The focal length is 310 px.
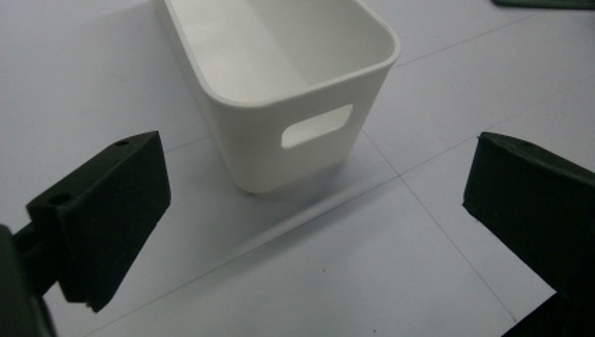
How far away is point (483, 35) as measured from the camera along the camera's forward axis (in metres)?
0.31

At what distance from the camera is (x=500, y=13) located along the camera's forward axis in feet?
1.09

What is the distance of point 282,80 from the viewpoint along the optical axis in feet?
0.85

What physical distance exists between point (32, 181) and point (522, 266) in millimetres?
323

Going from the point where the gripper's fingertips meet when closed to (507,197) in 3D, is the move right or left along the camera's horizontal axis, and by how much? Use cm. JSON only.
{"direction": "right", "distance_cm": 4.7}

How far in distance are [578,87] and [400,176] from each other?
0.21m

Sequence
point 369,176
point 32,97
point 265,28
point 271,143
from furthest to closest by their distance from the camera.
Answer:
1. point 265,28
2. point 32,97
3. point 369,176
4. point 271,143

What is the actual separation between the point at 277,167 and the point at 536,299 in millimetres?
174

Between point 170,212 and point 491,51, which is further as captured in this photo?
point 491,51

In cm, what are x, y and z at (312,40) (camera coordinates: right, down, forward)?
(1.1, -9.6, 22.6)

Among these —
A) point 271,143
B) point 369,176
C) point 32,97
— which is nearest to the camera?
point 271,143

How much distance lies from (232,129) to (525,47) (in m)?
0.33

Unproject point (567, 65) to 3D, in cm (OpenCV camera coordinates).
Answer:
(26.1, -10.0, 29.3)

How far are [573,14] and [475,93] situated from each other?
19.4cm

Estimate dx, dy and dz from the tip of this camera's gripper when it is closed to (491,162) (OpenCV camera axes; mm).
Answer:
(46, 3, -29)

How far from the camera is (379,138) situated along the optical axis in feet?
0.77

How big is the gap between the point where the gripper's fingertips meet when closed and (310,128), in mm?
130

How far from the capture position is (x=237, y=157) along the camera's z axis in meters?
0.16

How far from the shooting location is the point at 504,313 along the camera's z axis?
0.17 metres

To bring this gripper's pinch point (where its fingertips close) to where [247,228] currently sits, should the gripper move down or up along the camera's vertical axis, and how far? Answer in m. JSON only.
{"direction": "down", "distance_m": 0.042}

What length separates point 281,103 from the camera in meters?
0.13

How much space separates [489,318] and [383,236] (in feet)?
0.24

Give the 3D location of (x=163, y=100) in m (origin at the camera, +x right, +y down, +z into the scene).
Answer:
(-0.108, -0.055, 0.244)

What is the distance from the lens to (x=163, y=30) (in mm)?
288

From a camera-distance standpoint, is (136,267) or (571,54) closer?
(136,267)

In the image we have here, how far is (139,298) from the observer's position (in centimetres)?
16.8
